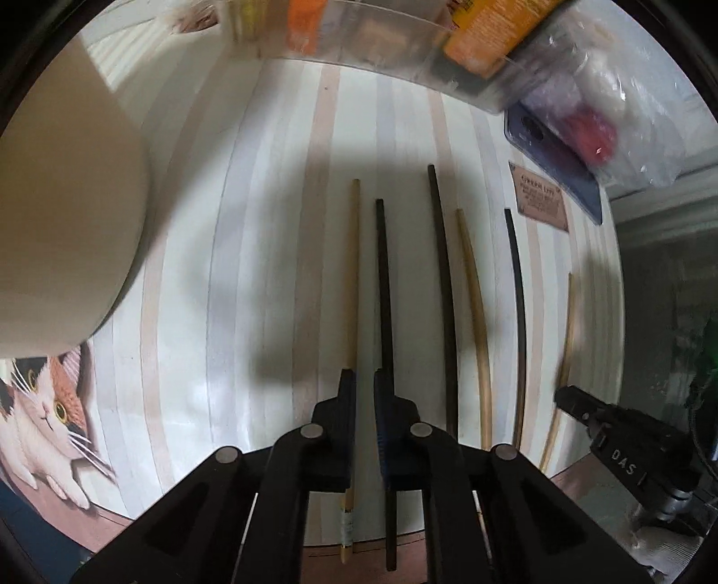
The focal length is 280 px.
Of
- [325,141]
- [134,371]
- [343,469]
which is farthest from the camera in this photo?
[325,141]

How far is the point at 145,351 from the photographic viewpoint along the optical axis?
13.2 centimetres

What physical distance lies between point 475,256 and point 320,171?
12.6 centimetres

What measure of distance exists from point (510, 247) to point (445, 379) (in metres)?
0.12

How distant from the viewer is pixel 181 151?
138 mm

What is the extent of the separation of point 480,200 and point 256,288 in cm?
18.2

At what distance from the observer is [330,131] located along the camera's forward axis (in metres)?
0.17

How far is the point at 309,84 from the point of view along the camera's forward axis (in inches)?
6.56

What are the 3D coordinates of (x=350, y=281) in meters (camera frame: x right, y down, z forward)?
(-0.007, -0.014, 0.165)

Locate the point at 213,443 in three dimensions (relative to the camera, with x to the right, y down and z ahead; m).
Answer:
(-0.093, 0.087, 0.140)

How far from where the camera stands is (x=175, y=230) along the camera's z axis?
0.14m

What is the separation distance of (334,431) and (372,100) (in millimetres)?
230

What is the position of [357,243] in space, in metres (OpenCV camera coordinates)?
(-0.003, -0.038, 0.168)

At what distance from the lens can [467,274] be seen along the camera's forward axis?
0.19 m

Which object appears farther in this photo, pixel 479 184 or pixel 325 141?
pixel 479 184

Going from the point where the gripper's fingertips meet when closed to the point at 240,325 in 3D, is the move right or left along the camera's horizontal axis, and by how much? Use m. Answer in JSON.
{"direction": "left", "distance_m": 0.070}

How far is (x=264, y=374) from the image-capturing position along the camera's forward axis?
0.495 ft

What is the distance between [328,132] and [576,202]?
30.2 centimetres

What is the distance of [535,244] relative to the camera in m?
0.21

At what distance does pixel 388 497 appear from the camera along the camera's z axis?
0.523 ft

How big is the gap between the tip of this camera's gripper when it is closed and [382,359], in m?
0.04

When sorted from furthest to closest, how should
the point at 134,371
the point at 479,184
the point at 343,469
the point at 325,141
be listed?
the point at 479,184, the point at 325,141, the point at 134,371, the point at 343,469

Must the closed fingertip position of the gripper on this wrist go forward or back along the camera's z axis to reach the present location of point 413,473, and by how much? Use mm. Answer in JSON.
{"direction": "back", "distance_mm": 66}

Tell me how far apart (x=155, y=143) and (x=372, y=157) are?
0.16 m

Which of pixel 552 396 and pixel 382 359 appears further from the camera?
pixel 552 396

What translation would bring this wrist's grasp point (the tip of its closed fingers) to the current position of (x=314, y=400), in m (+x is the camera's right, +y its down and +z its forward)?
(-0.028, 0.023, 0.026)
